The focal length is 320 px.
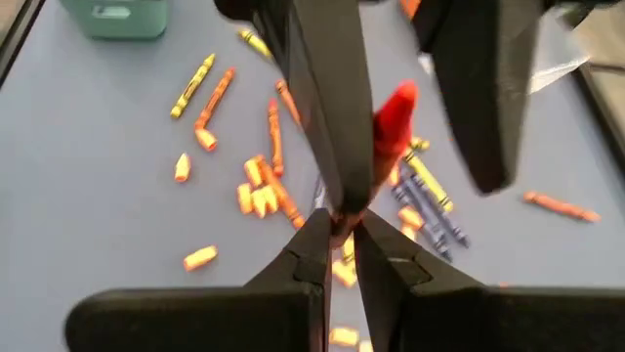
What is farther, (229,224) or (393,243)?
(229,224)

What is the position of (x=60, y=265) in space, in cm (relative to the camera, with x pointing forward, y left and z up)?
(24.7, 19.8, -7.2)

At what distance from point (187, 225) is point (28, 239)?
0.392 feet

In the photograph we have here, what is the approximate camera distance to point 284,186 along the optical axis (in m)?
0.316

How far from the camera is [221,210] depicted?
0.959 ft

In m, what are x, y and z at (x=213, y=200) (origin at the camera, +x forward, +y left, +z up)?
(0.295, 0.091, -0.025)

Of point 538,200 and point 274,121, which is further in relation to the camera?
point 538,200

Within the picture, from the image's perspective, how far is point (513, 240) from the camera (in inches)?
13.49

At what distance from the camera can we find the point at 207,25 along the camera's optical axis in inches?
15.20

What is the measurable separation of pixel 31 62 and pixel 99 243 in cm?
21.0

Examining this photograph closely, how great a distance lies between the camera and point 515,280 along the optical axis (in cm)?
32.2

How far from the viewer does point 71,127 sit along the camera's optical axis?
29.7 cm

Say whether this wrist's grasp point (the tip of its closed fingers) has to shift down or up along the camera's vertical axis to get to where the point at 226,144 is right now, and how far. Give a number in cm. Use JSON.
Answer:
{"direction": "up", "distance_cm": 4.9}

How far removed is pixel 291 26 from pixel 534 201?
409 millimetres

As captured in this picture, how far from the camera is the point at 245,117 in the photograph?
0.340 metres

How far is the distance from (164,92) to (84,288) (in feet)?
0.651

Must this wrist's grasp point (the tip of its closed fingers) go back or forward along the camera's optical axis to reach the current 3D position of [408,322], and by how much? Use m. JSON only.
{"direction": "back", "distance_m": 0.047}

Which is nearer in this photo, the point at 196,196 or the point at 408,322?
the point at 408,322

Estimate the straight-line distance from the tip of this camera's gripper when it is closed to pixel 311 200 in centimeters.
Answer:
20.6

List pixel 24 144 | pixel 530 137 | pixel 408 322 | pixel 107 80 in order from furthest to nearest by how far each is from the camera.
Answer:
pixel 530 137
pixel 107 80
pixel 24 144
pixel 408 322

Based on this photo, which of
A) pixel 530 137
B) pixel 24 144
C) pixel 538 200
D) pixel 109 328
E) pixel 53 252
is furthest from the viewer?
pixel 530 137

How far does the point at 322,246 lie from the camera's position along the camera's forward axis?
0.077 m

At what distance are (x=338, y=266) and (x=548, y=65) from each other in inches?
16.99

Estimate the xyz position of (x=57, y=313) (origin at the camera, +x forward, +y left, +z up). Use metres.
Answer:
(0.234, 0.189, -0.104)

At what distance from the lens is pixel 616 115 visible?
448 millimetres

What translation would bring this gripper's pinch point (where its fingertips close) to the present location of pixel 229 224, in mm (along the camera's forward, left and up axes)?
(179, 85, -27)

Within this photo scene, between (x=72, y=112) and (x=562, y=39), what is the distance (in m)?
0.603
